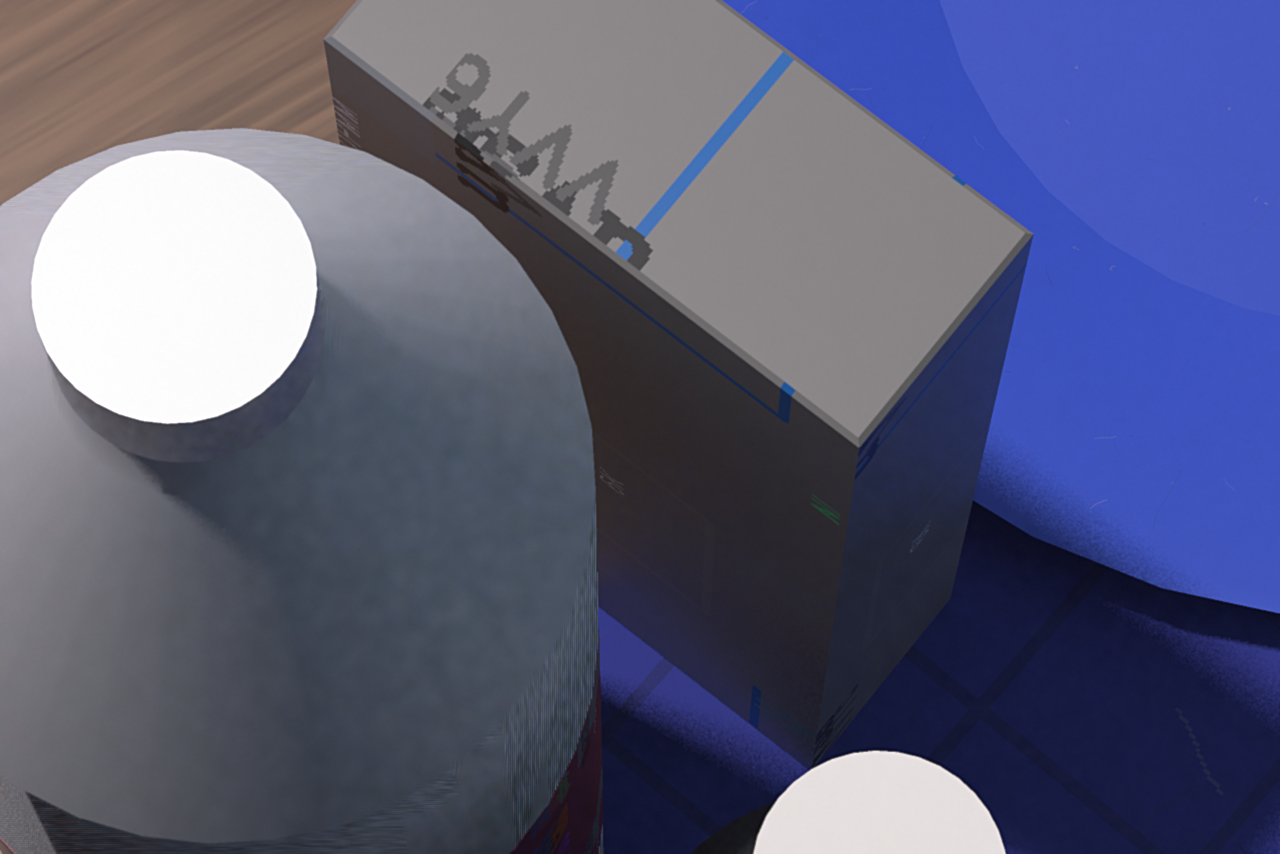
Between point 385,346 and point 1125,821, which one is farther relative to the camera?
point 1125,821

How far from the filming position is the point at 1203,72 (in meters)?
0.928

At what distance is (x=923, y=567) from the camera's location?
0.850m

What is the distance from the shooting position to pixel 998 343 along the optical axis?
75.9 cm

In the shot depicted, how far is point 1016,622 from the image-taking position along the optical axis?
907mm

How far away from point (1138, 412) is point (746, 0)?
9.3 cm

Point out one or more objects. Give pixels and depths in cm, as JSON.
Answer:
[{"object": "bottle", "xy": [287, 516], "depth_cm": 62.4}]

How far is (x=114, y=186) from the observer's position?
600 millimetres

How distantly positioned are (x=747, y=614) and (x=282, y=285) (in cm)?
25.0

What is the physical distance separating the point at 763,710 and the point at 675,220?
18.1 cm

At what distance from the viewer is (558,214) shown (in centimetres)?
72.1

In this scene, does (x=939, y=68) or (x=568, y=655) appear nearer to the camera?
(x=568, y=655)

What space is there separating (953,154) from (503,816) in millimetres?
236

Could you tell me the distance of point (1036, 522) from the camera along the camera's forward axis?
891 millimetres

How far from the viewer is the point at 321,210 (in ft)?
2.120

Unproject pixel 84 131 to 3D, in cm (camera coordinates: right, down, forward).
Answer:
(-9.1, -4.9, 93.0)

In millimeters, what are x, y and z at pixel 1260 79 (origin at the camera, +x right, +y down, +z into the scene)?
(102, -57, 927)

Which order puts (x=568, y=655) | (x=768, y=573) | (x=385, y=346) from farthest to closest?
1. (x=768, y=573)
2. (x=568, y=655)
3. (x=385, y=346)
